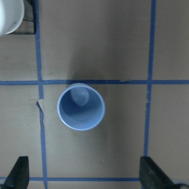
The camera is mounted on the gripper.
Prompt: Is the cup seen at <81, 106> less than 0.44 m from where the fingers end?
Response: Yep

